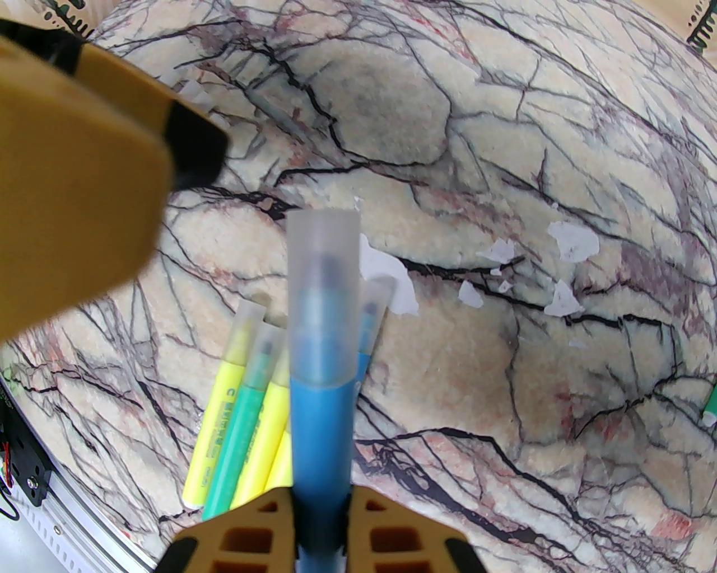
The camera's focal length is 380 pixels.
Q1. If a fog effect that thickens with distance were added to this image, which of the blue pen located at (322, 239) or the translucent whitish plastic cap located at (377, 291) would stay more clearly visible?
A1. the blue pen

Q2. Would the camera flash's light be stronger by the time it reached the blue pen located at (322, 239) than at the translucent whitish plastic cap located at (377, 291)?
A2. yes

